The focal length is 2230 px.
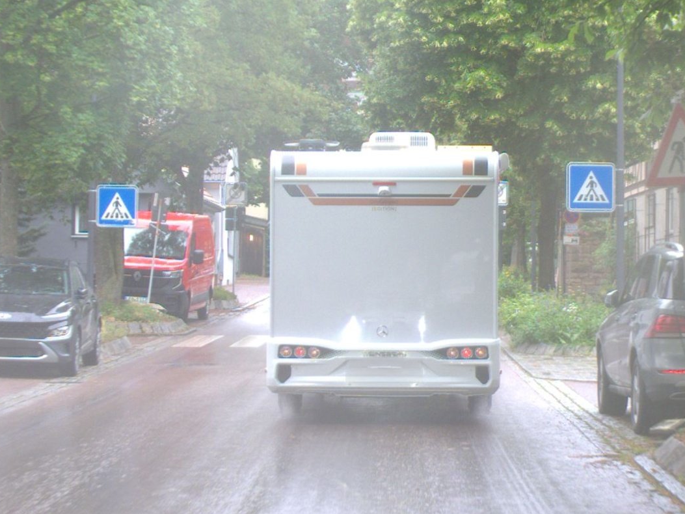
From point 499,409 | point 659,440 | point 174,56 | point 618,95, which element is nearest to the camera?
point 659,440

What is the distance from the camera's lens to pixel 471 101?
46211mm

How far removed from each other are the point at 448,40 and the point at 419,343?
25938 millimetres

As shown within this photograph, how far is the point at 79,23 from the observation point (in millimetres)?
32641

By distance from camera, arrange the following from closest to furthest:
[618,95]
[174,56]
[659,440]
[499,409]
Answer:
[659,440] < [499,409] < [174,56] < [618,95]

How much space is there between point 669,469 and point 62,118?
807 inches

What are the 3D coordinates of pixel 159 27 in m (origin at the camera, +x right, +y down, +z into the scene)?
(-2.68, -3.34, 32.70)

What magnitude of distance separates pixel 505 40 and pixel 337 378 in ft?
86.2

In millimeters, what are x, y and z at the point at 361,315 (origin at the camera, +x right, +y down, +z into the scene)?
(176, 543, 20984)

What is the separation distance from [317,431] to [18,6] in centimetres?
1359

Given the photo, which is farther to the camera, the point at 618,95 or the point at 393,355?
the point at 618,95

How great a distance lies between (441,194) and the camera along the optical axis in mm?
20962

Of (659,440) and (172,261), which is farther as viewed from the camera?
(172,261)

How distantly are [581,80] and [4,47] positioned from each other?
1385 centimetres

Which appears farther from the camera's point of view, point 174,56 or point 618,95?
point 618,95

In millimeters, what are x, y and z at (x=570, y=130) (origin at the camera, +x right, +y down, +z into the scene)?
(4701, -2593, 45942)

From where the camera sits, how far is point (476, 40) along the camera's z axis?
151 ft

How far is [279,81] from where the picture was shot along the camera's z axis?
44.3 meters

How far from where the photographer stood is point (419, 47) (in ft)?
158

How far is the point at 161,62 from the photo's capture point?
3313 cm

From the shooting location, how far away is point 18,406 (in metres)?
23.8

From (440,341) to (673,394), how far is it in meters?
2.65

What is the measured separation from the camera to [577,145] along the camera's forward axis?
152 feet
